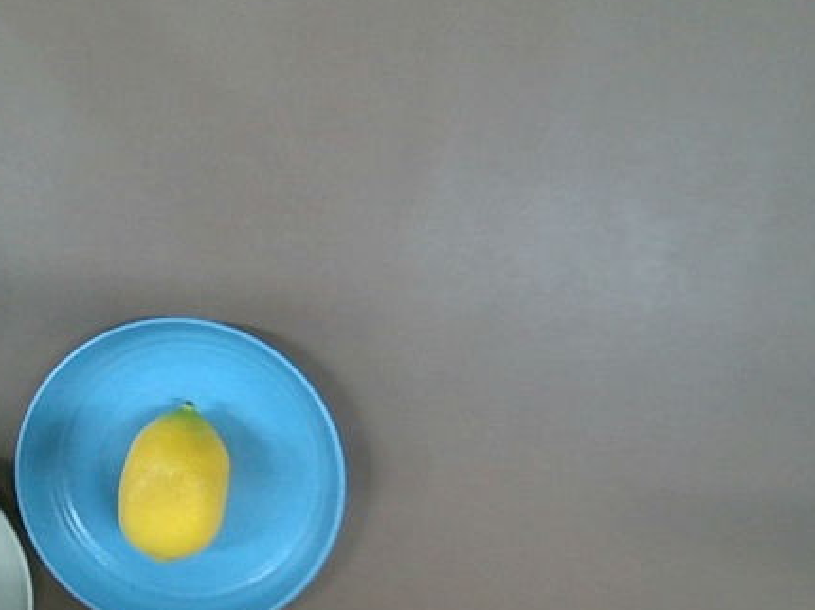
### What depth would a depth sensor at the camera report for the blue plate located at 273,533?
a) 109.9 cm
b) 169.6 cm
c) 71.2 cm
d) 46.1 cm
d) 46.1 cm

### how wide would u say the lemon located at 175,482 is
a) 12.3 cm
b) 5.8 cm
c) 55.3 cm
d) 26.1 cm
b) 5.8 cm

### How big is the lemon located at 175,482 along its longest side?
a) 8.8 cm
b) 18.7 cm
a) 8.8 cm

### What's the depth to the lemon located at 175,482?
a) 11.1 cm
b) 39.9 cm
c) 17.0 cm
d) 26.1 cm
b) 39.9 cm

